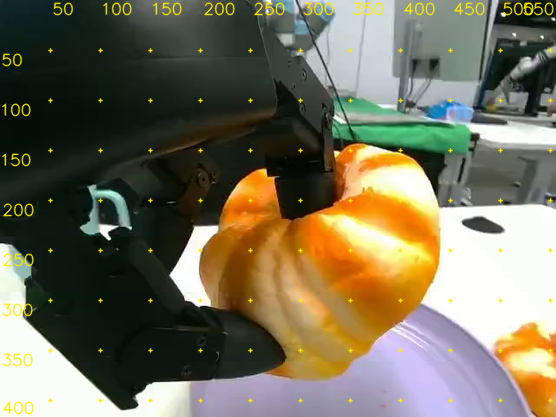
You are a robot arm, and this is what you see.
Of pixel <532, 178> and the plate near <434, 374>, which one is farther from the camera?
pixel <532, 178>
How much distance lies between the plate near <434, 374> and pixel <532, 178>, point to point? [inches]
43.4
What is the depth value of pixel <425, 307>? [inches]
10.9
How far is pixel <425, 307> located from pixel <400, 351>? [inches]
1.7
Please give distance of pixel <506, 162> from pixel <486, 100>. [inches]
36.8
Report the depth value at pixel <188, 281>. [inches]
14.0
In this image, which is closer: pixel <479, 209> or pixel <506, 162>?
pixel <479, 209>
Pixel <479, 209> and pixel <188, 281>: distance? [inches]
20.0
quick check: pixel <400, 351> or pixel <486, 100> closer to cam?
pixel <400, 351>
